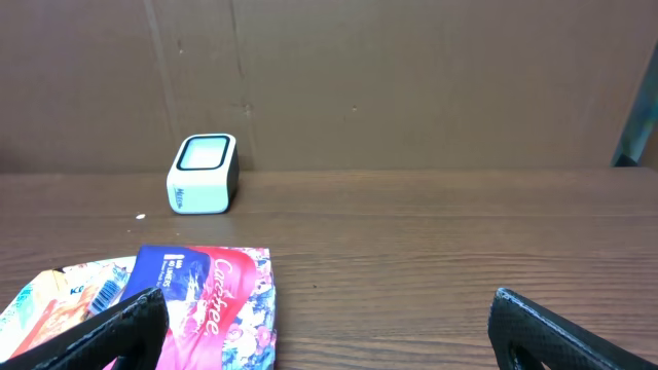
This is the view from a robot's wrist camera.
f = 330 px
Question: Which way is the package located at column 213, row 281, left or right of the gripper jaws?
1. right
2. left
Answer: 2

Question: camera to the package located at column 213, row 281 distance pls
1. 16.1 centimeters
2. 9.5 centimeters
3. 27.3 centimeters
Answer: 3

